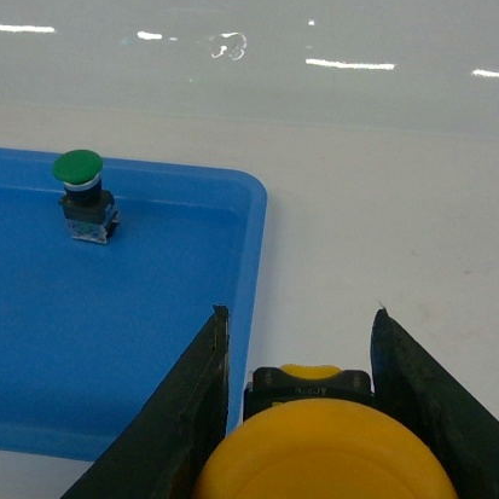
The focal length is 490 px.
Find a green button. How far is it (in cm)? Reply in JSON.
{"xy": [74, 167], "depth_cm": 37.5}
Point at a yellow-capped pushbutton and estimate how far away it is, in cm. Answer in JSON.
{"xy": [313, 447], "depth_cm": 6.5}
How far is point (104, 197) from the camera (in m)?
0.400
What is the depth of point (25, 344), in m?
0.348
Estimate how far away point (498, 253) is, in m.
0.442
